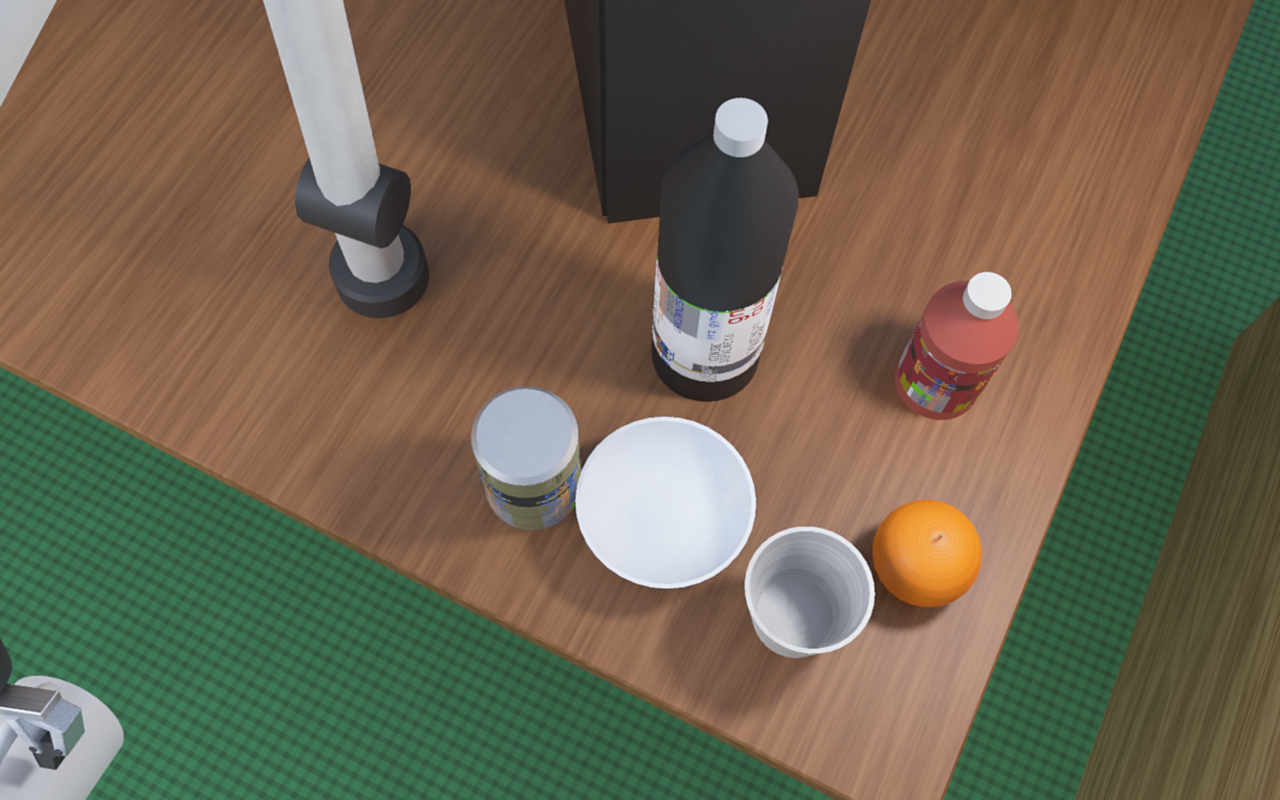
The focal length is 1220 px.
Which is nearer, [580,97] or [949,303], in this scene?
[949,303]

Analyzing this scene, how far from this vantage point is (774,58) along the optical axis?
87.3 cm

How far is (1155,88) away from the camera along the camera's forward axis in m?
1.107

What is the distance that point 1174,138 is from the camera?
108.5 cm

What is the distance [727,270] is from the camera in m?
0.781

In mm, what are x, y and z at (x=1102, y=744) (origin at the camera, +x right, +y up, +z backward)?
(550, -410, -1455)

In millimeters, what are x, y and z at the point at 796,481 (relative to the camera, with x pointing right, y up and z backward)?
(122, -63, -950)

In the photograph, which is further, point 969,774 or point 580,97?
point 969,774

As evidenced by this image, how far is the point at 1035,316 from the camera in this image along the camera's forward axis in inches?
39.84

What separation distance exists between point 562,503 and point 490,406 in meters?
0.097

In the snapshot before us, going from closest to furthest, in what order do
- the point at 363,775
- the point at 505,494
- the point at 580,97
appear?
the point at 505,494 → the point at 580,97 → the point at 363,775

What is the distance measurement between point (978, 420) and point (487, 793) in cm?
79.8

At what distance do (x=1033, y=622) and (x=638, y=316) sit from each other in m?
0.816

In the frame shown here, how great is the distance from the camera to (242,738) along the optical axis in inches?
57.99

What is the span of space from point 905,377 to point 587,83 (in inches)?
13.76

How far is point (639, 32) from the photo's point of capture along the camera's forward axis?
2.702 feet

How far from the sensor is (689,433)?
92.7 cm
